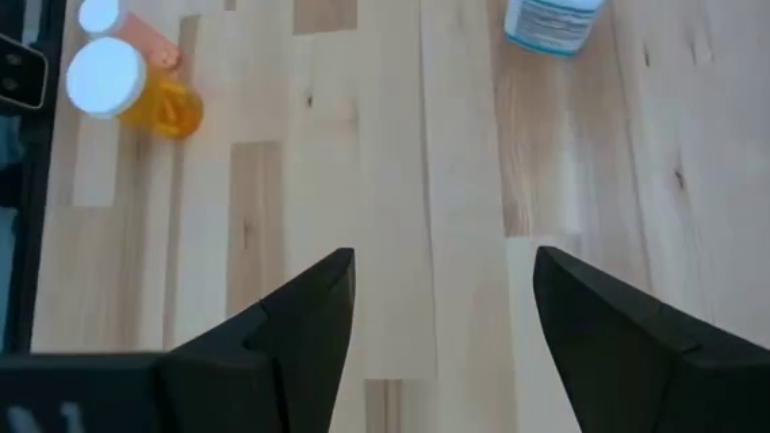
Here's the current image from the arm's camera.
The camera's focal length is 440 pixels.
Input: If x were measured leftward from the right edge, which of the white cap @ x=107, y=75 and the image centre would have the higher x, the centre or the object?
Output: the object
Input: Is the white cap @ x=107, y=75 lost if only the right half of the frame is kept?
Output: yes
